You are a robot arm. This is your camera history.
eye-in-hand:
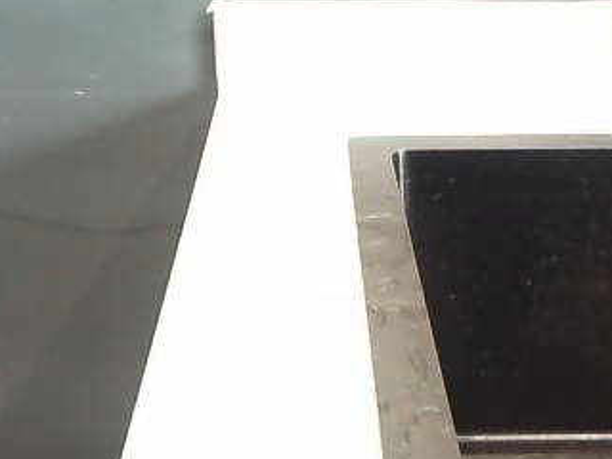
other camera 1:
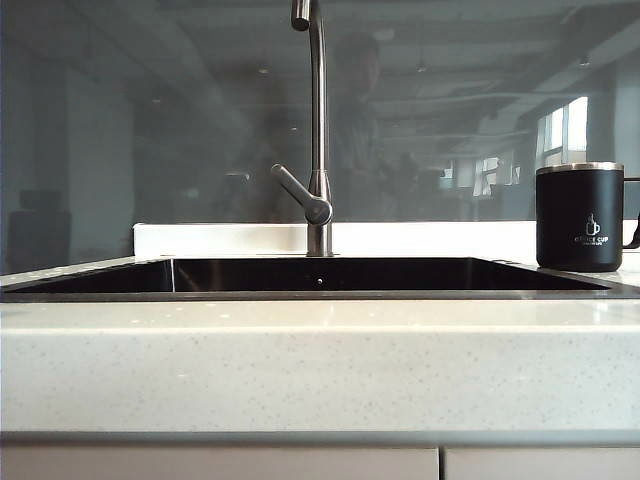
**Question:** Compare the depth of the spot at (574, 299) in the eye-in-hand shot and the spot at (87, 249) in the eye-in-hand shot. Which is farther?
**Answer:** The spot at (87, 249) in the eye-in-hand shot, by depth.

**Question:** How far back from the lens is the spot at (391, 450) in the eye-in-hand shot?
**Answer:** Estimated at 26.6 centimeters.

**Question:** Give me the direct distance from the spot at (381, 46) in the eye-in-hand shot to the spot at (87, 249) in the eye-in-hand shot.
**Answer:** About 27.9 centimeters, straight-line.

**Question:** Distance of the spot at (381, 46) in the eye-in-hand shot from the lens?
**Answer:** 59.6 centimeters, roughly.

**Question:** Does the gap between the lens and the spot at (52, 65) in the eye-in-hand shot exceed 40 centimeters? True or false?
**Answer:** True

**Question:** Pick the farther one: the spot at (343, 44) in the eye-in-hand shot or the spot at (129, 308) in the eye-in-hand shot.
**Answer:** The spot at (129, 308) in the eye-in-hand shot is farther.

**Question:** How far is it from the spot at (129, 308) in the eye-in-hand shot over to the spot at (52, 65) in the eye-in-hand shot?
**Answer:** Around 20.5 centimeters.

